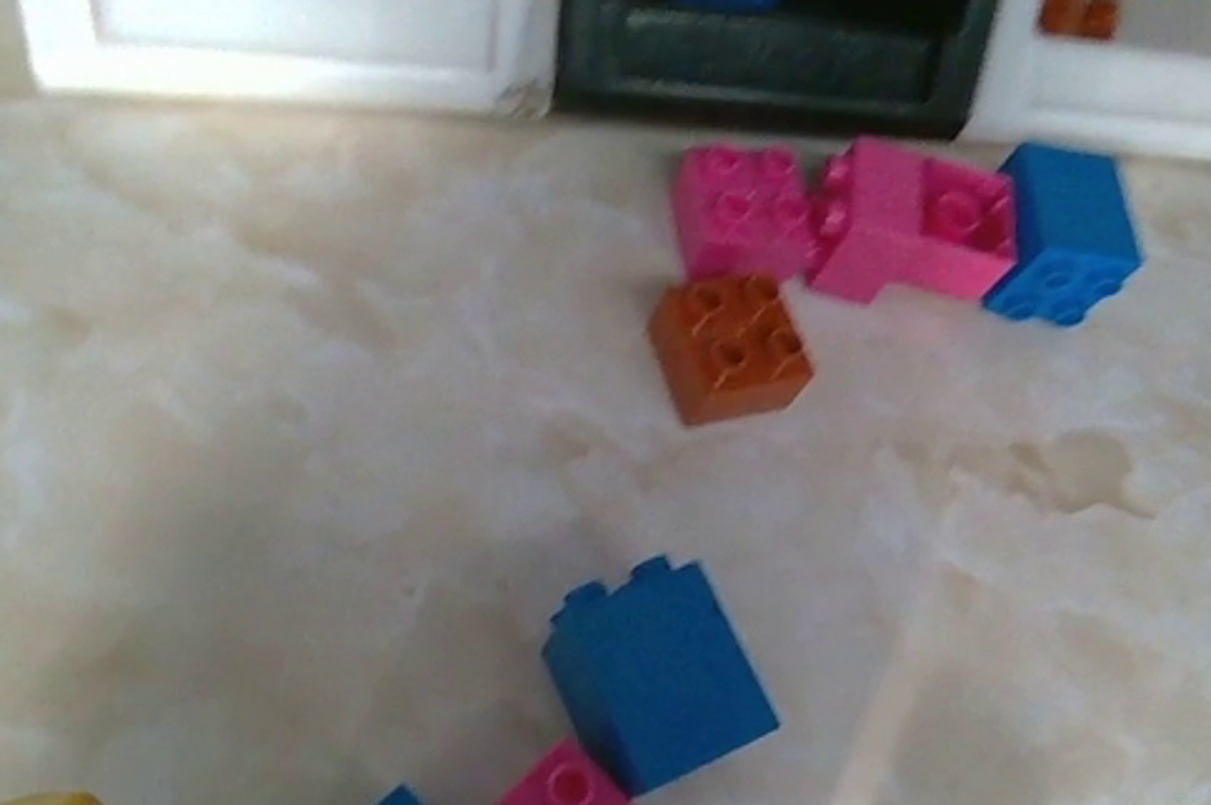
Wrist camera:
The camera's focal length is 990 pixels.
Suppose the brown lego @ (724, 336) stays put and the stray blue brick @ (1079, 253) is blown toward it. Would the stray blue brick @ (1079, 253) drift to the right in the photo?
No.

If someone at the camera is told to take the rightmost of the two, which do they pick, the brown lego @ (724, 336) or the stray blue brick @ (1079, 253)?
The stray blue brick.

